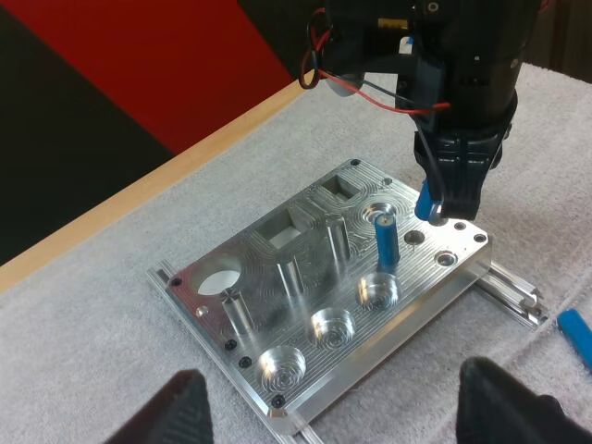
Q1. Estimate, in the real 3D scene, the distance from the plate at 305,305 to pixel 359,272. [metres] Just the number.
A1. 0.06

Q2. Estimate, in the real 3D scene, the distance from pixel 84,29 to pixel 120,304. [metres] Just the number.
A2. 0.52

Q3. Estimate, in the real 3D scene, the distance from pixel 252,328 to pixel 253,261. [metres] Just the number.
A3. 0.08

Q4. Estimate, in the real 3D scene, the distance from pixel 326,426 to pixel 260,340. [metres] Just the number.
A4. 0.09

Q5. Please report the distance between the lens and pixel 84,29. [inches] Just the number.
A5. 35

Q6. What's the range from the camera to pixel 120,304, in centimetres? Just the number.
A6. 59

